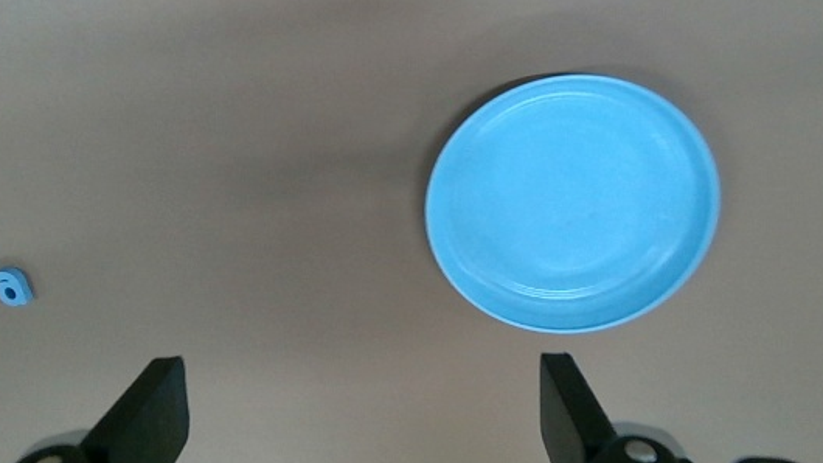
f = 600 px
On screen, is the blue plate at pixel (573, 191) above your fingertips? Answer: yes
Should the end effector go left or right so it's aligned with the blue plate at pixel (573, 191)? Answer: right
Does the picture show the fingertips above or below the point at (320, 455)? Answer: above
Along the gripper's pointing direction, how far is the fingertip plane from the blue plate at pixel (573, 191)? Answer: 26.4 centimeters
